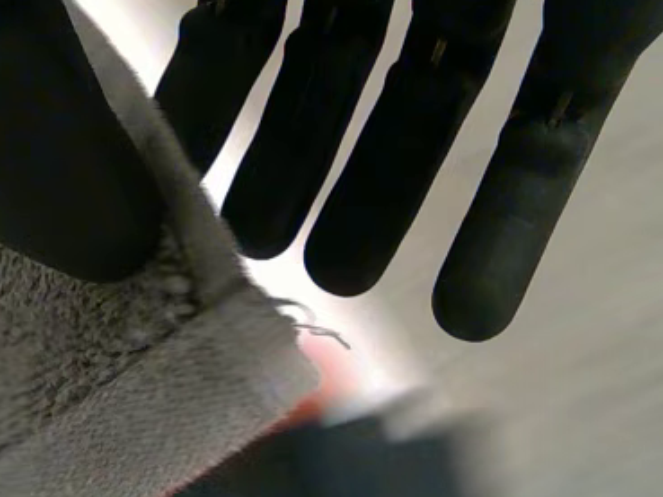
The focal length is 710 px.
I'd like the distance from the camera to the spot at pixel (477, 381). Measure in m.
0.649m

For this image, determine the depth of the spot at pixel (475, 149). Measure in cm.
60.4cm

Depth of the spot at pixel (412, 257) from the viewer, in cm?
64.3cm

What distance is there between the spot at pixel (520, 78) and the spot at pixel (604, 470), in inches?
13.4in

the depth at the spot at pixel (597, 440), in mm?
623mm

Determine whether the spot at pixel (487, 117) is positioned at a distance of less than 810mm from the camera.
yes

